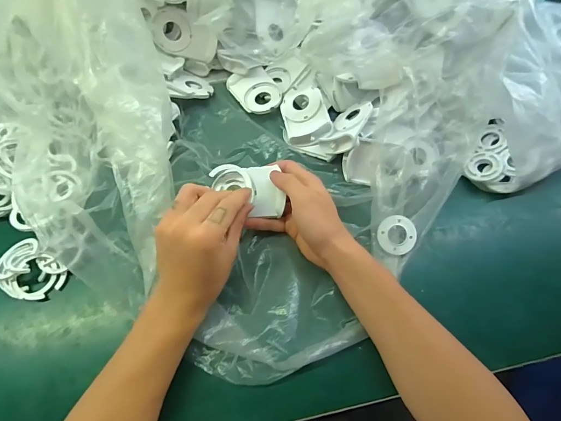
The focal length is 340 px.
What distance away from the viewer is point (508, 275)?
0.38 meters

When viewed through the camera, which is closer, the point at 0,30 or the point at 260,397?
the point at 260,397

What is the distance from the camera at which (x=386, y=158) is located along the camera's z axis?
0.39m

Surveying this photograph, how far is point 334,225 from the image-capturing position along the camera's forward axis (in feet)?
1.08

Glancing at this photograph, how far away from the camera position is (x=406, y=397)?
30.1 cm

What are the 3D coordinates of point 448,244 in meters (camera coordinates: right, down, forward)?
(0.202, 0.041, 0.392)

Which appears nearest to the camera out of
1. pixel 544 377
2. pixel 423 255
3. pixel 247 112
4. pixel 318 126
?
pixel 423 255

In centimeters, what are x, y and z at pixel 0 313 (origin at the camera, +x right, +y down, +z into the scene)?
(-29.5, 11.0, 38.5)

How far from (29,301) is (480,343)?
0.49 m

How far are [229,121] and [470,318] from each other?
38.6 centimetres

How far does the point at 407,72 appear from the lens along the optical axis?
1.270 feet

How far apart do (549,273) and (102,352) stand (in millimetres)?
506

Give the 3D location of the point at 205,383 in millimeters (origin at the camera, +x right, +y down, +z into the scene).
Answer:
(-72, 169, 336)

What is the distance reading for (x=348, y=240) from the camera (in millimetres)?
329

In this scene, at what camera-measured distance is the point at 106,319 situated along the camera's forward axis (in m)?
0.38

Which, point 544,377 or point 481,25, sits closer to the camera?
point 481,25

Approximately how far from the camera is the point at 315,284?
372 mm

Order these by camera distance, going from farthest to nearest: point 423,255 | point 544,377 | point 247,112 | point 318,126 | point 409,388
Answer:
point 544,377, point 247,112, point 318,126, point 423,255, point 409,388

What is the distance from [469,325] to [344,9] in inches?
14.44

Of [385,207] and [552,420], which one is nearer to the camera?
[385,207]

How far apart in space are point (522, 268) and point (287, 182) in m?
0.30

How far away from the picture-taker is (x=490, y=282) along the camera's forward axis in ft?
1.25

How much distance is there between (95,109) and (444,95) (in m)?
0.42
